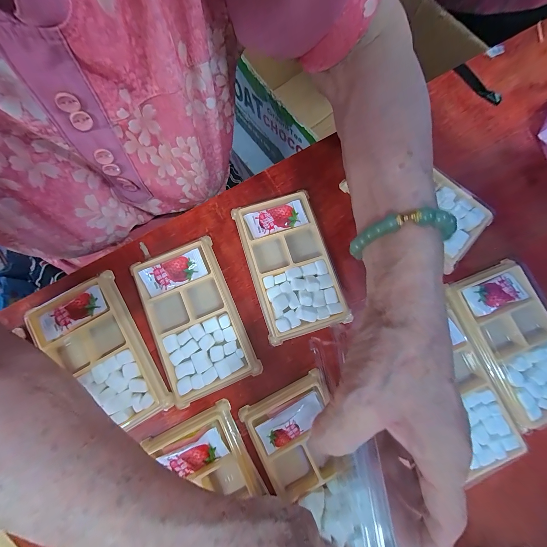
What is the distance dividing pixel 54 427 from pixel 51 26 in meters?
0.21

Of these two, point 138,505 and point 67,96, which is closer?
point 138,505

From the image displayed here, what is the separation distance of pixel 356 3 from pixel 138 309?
29.2cm

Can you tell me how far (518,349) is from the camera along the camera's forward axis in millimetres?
218

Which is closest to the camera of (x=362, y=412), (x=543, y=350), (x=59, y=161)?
(x=362, y=412)

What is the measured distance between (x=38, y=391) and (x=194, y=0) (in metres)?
0.27

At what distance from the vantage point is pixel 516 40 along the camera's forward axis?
0.979 ft

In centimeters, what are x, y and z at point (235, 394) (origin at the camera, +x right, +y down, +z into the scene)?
(-3.4, 10.8, 21.8)

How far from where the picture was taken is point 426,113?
17.2 cm

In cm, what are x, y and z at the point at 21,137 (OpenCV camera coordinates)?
(-17.3, -9.4, 16.7)

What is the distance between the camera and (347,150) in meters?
0.20

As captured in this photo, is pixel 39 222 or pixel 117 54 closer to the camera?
pixel 117 54

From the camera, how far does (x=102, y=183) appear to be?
0.742 ft

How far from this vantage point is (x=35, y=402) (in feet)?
0.45

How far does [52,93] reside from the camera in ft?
0.50

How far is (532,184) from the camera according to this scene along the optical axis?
26.9cm

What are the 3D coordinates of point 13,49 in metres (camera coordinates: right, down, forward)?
(-0.139, -0.120, 0.130)

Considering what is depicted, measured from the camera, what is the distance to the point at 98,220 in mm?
234

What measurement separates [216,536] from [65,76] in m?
0.28

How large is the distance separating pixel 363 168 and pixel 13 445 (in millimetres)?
258

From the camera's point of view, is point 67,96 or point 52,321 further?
point 52,321

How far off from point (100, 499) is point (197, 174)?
26.0 centimetres

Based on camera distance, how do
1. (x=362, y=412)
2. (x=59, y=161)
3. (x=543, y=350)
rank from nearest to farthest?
1. (x=362, y=412)
2. (x=59, y=161)
3. (x=543, y=350)
